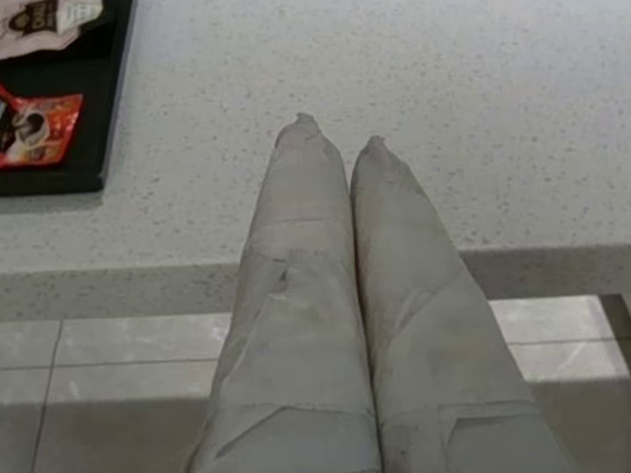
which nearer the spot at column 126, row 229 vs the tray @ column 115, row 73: The spot at column 126, row 229
